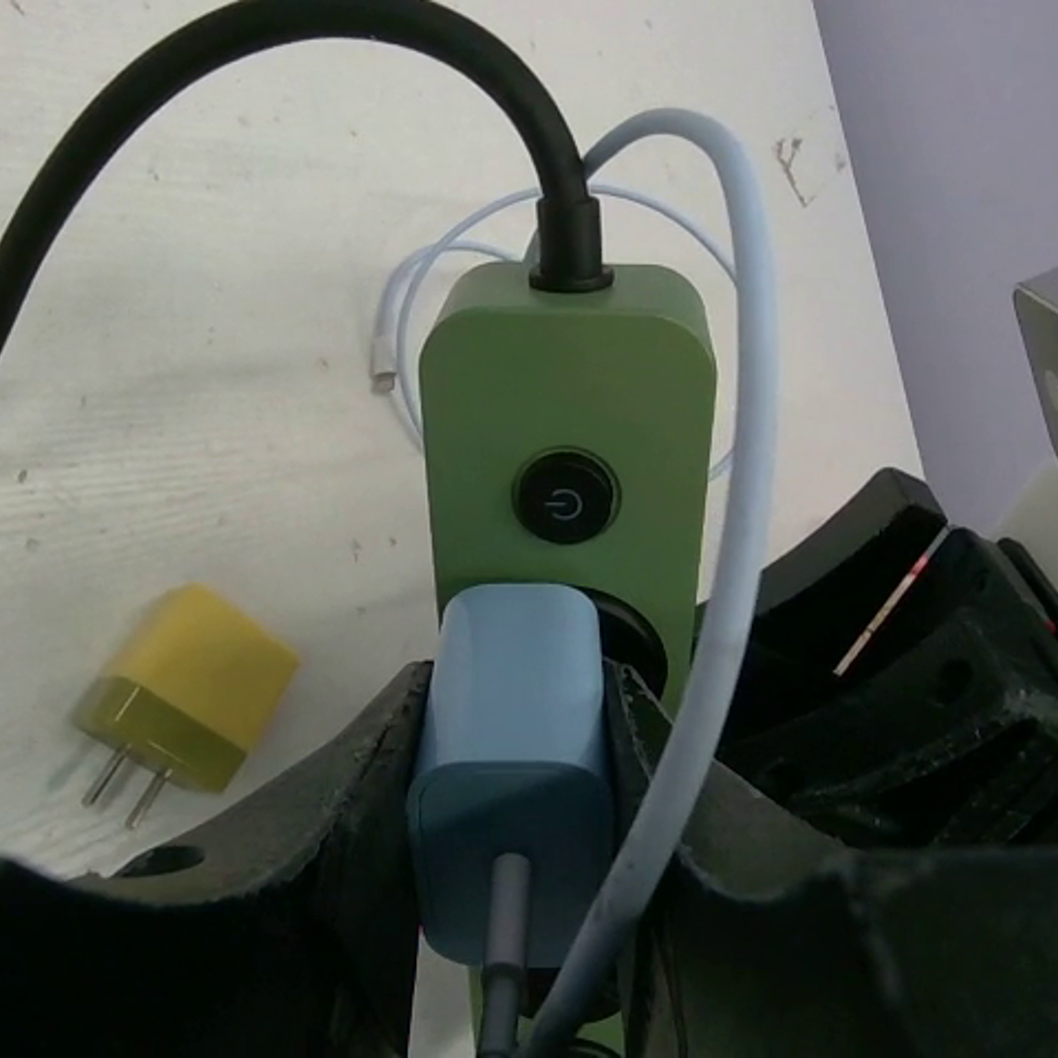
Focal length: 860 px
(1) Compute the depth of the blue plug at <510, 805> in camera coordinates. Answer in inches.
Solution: 4.4
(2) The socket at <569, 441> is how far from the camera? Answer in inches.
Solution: 5.2
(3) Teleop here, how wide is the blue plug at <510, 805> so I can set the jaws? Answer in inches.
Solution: 1.0
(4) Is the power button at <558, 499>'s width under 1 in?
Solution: Yes
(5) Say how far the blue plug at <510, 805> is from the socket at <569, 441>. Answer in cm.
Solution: 5.4
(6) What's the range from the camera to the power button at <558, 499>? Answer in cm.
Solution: 13.6
